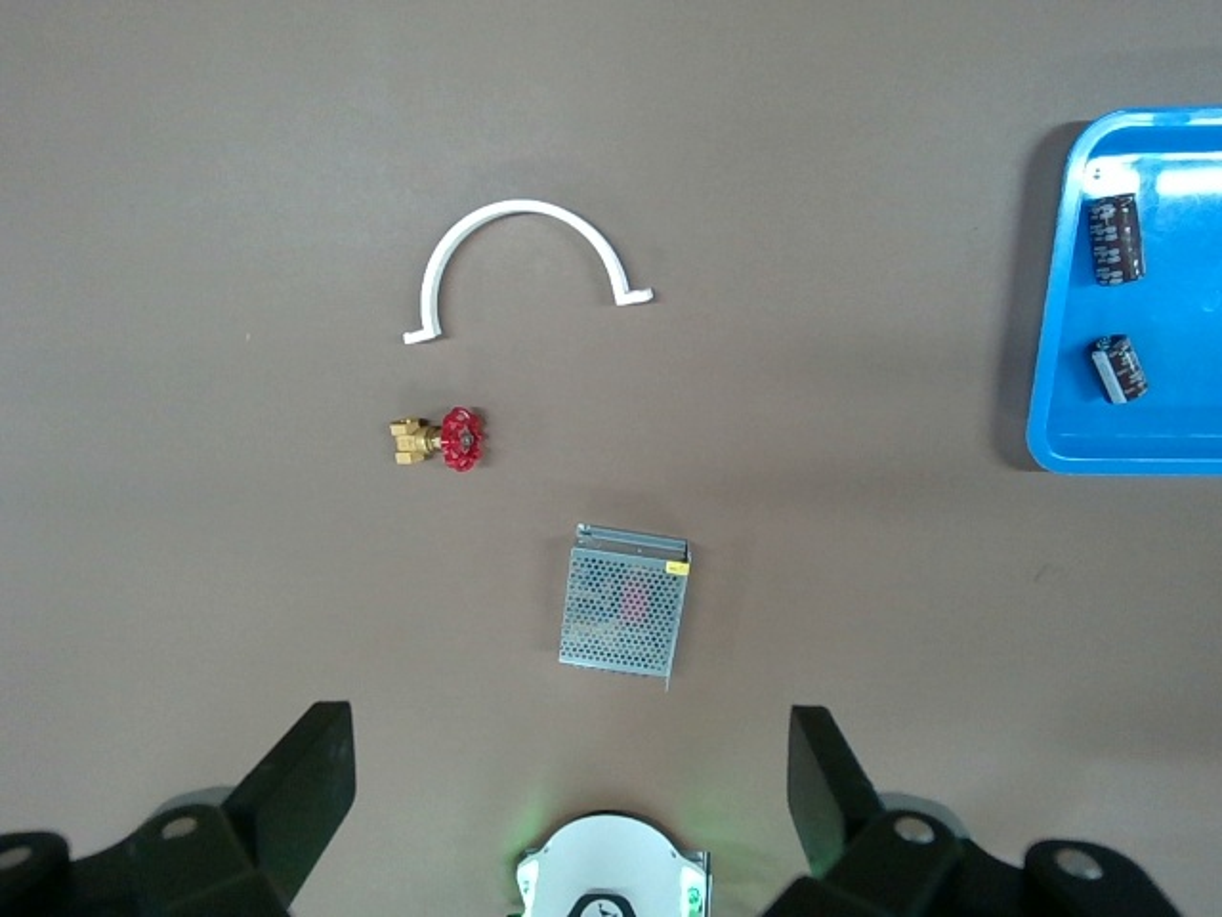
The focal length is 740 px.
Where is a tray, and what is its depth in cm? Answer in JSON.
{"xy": [1159, 153], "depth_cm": 53.8}
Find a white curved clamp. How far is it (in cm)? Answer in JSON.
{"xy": [625, 297], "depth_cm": 56.7}
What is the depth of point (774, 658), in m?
0.670
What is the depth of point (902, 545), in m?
0.634
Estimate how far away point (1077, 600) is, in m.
0.637
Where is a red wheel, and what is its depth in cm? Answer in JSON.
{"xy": [461, 428], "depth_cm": 59.8}
